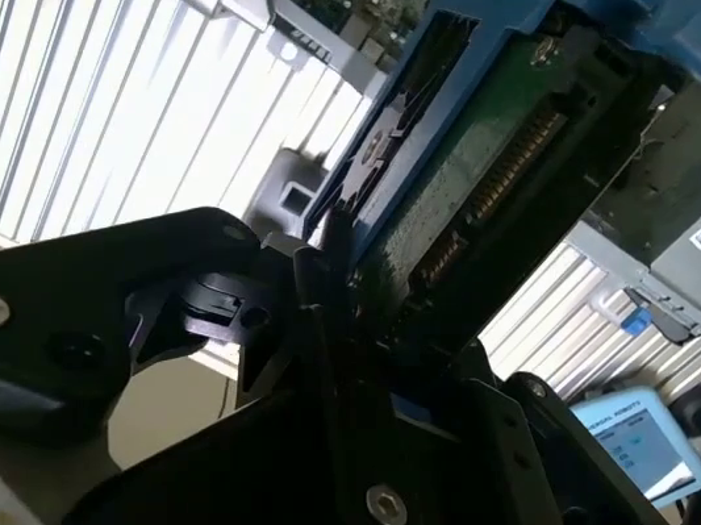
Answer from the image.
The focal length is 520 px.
Q: Give me the range from the camera to the surface at (115, 204). Measure in centimetres.
A: 52.4 cm
Q: dist the surface at (454, 170) to the surface at (395, 450)? Measure in centimetres.
A: 6.1 cm
Q: The surface at (107, 134) vs the surface at (454, 170): how much deeper into the scene is the first? Measure in centimetres.
A: 37.7 cm
Q: How far does the surface at (407, 187) sit from the surface at (107, 134)? Measure in centimetres.
A: 44.6 cm
Q: From the camera, how far is the surface at (343, 445)? Measure in centimetres.
A: 7.2 cm
Q: What's the distance to the surface at (395, 450) from the camera position? Measure in centimetres.
A: 7.6 cm
Q: The surface at (65, 223) closer than 120 cm to the lens? True or false?
A: True
